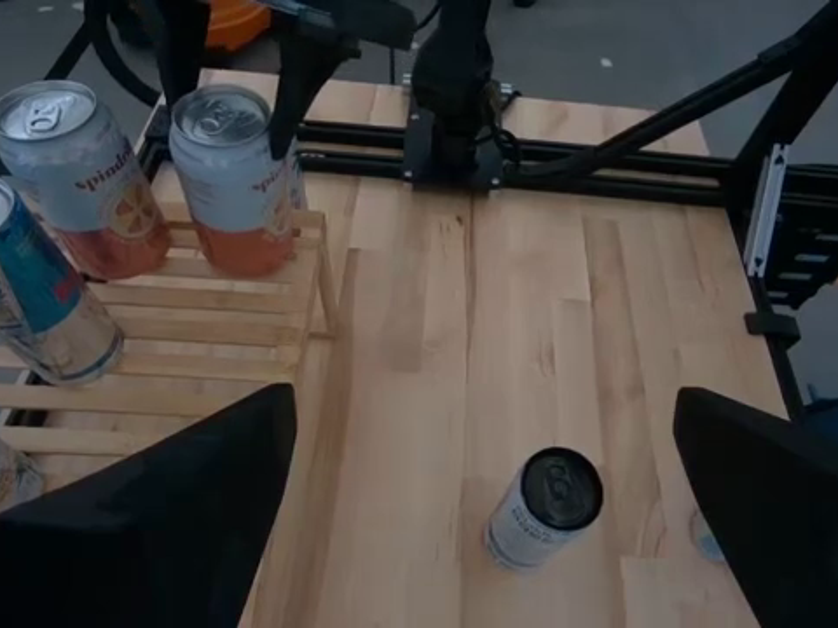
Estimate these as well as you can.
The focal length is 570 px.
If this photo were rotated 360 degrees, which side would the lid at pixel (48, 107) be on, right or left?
left
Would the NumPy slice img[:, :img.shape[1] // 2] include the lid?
yes
